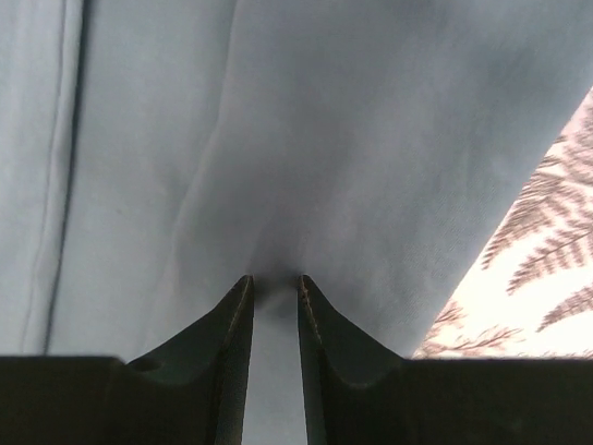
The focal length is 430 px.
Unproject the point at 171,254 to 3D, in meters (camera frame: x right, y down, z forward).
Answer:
(-0.051, 0.013, 0.172)

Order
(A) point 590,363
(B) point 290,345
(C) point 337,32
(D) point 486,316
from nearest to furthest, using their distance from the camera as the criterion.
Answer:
(A) point 590,363, (C) point 337,32, (D) point 486,316, (B) point 290,345

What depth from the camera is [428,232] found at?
14.3 centimetres

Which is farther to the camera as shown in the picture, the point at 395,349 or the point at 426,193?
the point at 395,349

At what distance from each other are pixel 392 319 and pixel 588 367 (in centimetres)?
12.6

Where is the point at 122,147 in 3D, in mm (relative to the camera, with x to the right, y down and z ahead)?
(-65, -28, 157)

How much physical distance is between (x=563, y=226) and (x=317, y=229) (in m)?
0.077

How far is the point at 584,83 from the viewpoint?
119mm

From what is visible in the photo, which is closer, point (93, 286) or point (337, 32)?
point (337, 32)

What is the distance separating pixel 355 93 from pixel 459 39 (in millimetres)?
32

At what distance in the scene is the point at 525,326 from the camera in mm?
149

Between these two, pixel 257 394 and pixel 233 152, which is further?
pixel 257 394

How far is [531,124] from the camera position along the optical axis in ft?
0.414

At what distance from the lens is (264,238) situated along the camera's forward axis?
0.159 meters

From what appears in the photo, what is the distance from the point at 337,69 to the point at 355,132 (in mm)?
20

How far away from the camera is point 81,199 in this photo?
0.169 metres

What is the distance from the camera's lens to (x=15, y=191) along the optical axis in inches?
6.68

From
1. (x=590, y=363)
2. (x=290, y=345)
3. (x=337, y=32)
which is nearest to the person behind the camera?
(x=590, y=363)

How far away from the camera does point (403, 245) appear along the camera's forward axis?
0.479 ft

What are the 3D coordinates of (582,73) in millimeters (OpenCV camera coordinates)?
(77, -40, 119)

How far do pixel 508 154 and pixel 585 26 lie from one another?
3.6 cm

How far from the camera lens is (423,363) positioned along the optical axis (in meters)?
0.034

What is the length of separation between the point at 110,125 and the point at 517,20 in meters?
0.133
